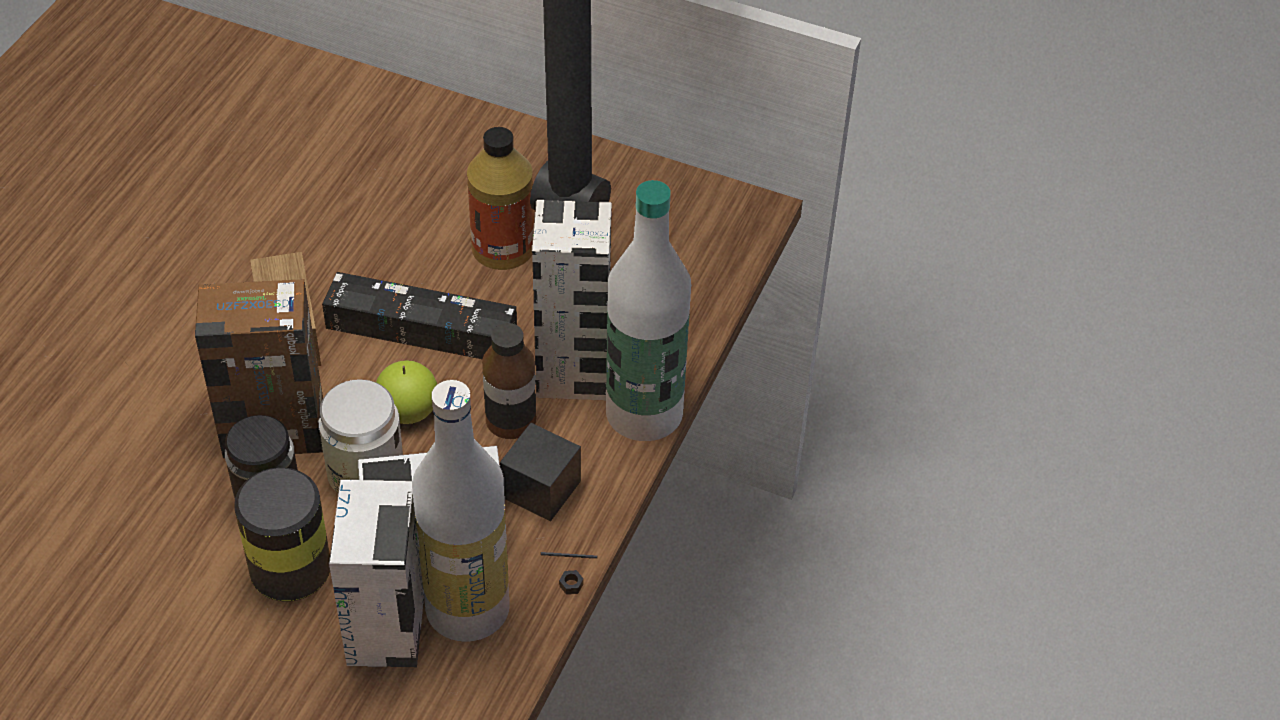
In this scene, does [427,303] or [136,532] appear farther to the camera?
[427,303]

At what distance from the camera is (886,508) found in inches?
104.76

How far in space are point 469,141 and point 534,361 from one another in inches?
16.20

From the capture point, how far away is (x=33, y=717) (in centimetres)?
166.7

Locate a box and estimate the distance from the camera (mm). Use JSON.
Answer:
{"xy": [571, 298], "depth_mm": 1797}

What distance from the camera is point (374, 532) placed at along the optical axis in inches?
63.24

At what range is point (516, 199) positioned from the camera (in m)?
1.950

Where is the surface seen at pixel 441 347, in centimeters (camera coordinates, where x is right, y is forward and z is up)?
(-19.9, 194.1, 1.3)

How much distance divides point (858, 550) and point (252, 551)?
111.8 cm

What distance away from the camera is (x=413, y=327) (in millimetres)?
1927

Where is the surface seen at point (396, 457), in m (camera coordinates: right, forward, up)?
(-0.221, 1.760, -0.089)

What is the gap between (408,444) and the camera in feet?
6.133

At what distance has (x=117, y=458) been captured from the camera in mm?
1850

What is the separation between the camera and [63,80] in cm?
219.5

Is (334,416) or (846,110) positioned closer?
(334,416)

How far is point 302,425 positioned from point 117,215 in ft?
1.302

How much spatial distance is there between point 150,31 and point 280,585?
0.825 meters

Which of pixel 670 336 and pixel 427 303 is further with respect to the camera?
pixel 427 303
